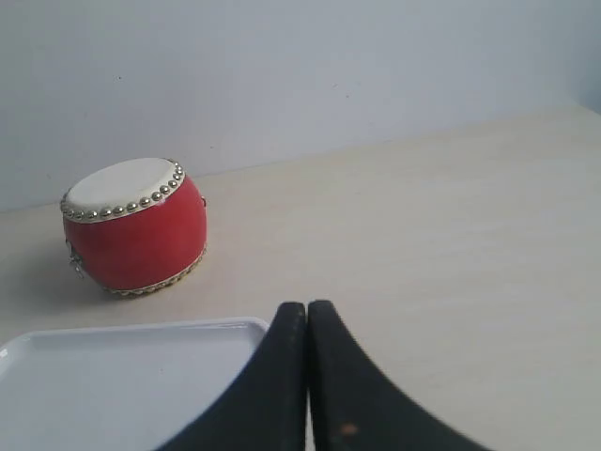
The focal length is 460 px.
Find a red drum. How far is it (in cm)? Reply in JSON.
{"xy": [135, 226], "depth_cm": 42.4}
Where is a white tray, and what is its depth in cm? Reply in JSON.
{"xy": [113, 385], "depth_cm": 36.4}
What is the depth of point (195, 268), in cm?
48.8
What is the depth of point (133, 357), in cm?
38.8
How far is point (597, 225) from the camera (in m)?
0.44
